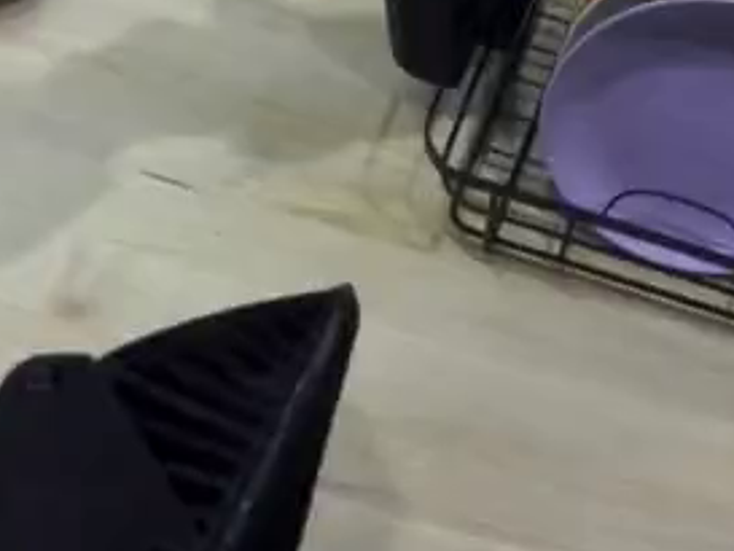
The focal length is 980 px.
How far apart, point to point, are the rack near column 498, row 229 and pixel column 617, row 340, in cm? 9.0
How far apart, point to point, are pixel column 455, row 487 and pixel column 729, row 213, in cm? 20.5
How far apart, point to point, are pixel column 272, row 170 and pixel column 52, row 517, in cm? 43.9
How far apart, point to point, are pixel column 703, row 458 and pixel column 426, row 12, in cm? 27.0
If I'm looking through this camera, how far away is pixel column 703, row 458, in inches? 19.4
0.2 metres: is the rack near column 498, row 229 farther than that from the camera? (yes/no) Yes
